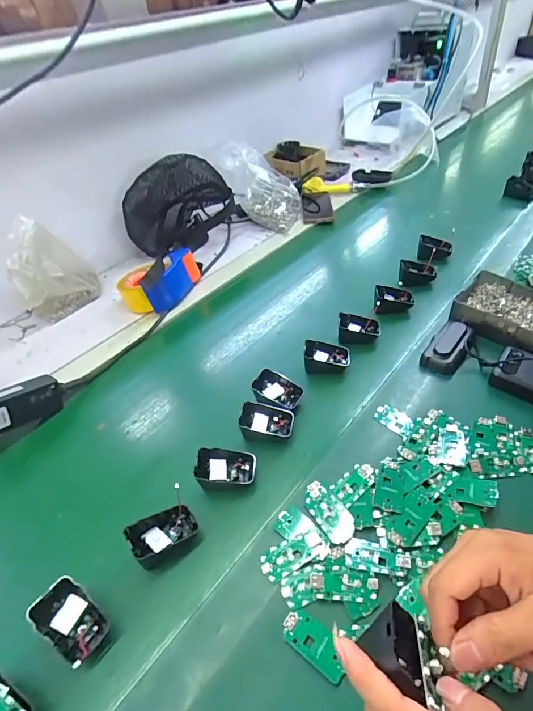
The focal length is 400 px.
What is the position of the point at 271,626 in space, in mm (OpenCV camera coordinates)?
(5, 252, 355)

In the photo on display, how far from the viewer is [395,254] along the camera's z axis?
1159 millimetres

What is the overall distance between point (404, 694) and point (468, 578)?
0.07 meters

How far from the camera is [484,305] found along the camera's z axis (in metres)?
0.64

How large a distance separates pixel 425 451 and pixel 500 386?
0.536 feet

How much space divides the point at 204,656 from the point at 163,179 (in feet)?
3.02

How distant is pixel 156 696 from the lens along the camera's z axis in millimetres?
334

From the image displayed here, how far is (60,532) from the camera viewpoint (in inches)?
23.30

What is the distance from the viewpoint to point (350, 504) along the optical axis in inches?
16.72

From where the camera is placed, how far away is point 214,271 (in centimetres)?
92.4

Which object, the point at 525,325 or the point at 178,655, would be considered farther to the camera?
the point at 525,325

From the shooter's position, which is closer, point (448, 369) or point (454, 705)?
point (454, 705)

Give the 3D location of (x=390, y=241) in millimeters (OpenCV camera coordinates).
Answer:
(352, -318, 1113)

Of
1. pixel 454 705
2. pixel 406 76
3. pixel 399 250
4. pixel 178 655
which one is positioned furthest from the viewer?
pixel 406 76

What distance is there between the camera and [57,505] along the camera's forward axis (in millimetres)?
606

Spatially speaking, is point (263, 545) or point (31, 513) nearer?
point (263, 545)

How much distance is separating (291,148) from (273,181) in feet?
0.95

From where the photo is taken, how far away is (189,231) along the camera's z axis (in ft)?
3.27

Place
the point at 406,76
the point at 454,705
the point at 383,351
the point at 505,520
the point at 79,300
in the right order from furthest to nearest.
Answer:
the point at 406,76 > the point at 79,300 > the point at 383,351 > the point at 505,520 > the point at 454,705

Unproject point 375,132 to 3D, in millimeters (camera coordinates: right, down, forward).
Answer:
(395, -795, 1444)

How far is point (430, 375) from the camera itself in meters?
0.56

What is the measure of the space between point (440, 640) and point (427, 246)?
2.397 feet

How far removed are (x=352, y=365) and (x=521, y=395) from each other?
9.75 inches
